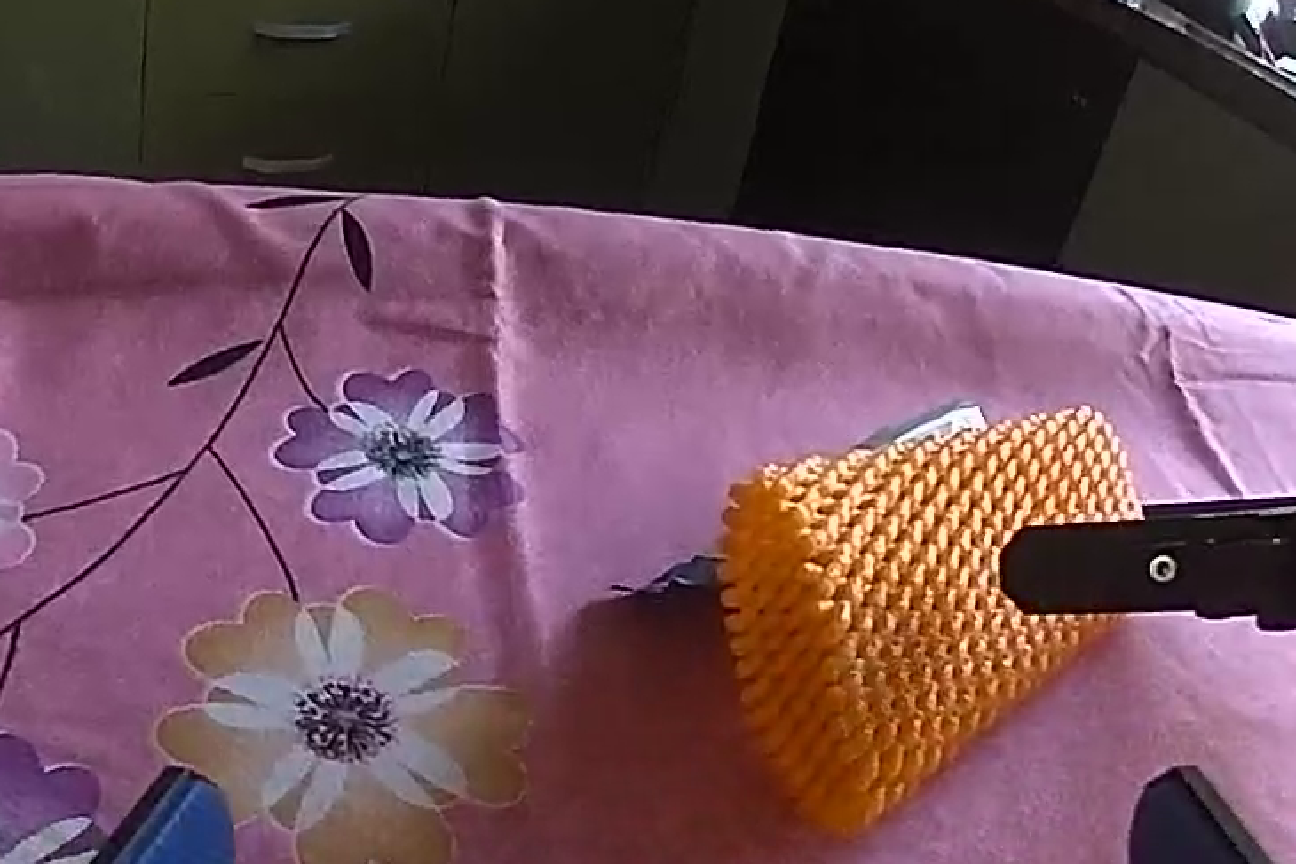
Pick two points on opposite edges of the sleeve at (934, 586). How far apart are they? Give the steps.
Real size: about 6.8 cm
Edge pixels: (894, 438), (976, 740)
Size in the image = sqrt((976 - 894)^2 + (740 - 438)^2) = 313 px
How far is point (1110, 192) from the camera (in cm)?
101.4
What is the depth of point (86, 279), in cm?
27.9
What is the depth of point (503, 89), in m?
1.625
